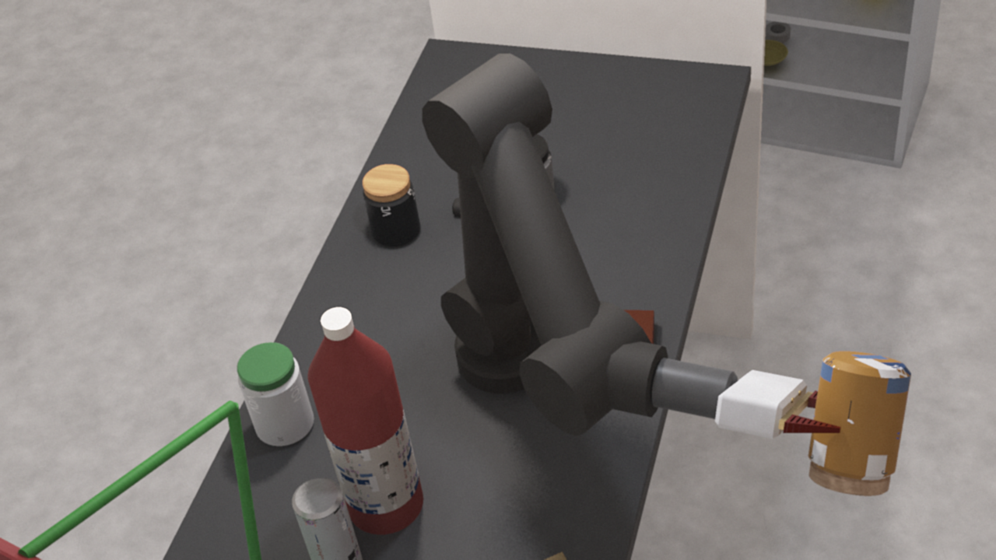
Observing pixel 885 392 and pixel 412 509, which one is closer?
pixel 885 392

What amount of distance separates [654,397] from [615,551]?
28.1cm

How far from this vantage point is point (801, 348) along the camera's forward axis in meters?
2.59

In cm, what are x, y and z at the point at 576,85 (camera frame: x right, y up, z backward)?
(11.9, 29.3, -211.7)

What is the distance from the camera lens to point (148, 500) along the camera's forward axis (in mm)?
2492

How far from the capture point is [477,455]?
164.9cm

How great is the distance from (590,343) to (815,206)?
1.62 meters

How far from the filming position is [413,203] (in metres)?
1.88

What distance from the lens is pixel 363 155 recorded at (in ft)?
10.16

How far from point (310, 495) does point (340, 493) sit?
0.104 feet

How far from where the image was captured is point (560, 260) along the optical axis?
1.37 metres

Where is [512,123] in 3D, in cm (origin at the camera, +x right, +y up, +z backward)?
(1.4, 15.7, -141.4)

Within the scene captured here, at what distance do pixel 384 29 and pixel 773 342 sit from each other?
134.7 cm

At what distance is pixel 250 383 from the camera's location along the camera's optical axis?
160.9 centimetres

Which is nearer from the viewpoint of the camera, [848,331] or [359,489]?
[359,489]

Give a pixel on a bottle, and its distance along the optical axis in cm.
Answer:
(365,427), 144.9 cm

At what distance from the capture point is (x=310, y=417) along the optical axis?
169.1cm

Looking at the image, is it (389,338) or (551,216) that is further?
(389,338)
